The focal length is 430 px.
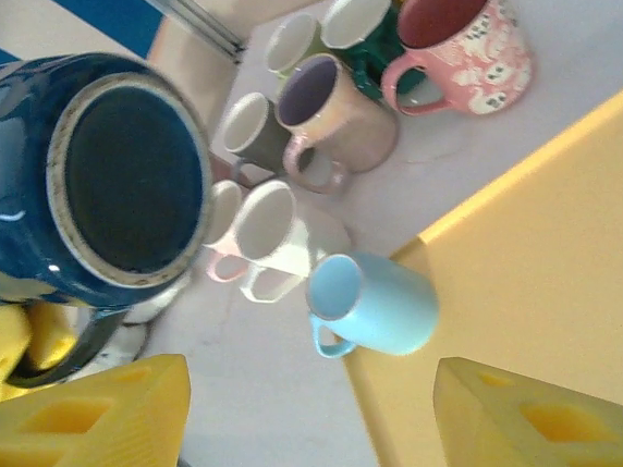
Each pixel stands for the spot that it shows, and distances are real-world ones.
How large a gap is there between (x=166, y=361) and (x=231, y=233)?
389 mm

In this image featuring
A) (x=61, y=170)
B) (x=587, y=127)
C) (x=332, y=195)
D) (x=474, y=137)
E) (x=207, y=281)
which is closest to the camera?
(x=61, y=170)

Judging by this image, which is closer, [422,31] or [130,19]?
[422,31]

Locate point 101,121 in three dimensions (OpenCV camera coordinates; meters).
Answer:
(-0.063, -0.034, 0.125)

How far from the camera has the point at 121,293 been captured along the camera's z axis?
0.133 meters

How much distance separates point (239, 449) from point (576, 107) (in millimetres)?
490

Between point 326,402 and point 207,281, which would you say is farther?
point 207,281

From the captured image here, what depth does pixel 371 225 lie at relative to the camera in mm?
472

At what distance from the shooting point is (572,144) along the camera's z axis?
359 mm

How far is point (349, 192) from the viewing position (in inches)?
20.10

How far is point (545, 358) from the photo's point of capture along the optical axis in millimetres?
323

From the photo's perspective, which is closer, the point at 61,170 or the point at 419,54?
the point at 61,170

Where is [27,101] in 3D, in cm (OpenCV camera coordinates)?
(-7.6, -3.5, 11.2)

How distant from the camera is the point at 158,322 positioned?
68.8 cm

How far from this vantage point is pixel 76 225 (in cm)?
12.0

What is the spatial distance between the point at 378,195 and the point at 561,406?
415 millimetres

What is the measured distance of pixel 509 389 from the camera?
2.97 inches

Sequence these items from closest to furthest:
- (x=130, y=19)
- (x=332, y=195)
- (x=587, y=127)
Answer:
(x=587, y=127), (x=332, y=195), (x=130, y=19)

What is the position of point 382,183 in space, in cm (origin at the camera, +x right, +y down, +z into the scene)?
(8.0, -5.6, 48.1)

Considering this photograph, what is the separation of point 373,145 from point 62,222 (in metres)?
0.379

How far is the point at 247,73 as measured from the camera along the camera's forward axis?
29.97 inches

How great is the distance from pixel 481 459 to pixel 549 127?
380 millimetres

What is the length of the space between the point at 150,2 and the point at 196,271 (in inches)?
19.41
